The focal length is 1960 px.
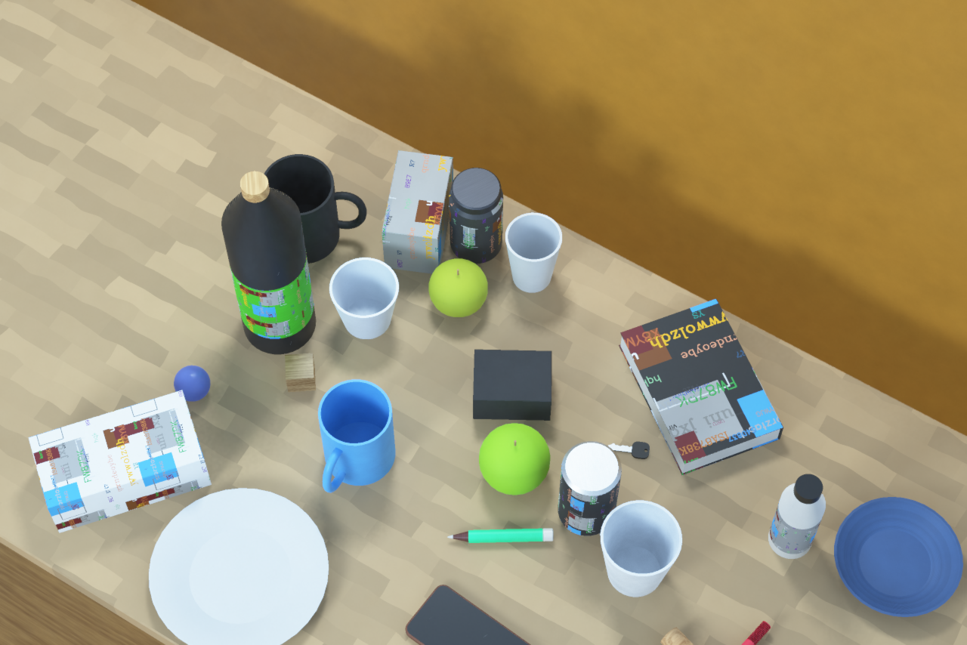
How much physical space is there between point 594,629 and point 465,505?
0.208m

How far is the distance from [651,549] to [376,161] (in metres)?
0.623

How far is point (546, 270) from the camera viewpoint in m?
2.345

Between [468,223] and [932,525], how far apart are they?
0.639m

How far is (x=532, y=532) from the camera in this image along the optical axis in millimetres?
2228

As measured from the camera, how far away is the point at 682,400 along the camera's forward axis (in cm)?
228.9

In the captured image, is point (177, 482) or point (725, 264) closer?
point (177, 482)

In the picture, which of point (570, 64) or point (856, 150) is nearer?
point (856, 150)

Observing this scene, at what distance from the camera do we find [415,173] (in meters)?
2.376

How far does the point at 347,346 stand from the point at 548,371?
0.251 metres

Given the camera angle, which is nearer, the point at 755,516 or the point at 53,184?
the point at 755,516

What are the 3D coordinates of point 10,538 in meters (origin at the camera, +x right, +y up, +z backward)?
(-0.539, -0.246, -2.239)

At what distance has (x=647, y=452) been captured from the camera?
2290 mm

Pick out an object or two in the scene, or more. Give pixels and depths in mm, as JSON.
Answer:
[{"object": "can", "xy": [588, 487], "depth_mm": 2139}, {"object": "bottle", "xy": [269, 266], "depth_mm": 2173}]

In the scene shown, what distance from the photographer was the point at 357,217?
239.1cm

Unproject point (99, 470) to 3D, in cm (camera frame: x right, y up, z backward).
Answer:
(-43.1, -16.6, -220.1)

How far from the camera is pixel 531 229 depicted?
236.4cm

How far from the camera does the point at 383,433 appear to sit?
86.05 inches
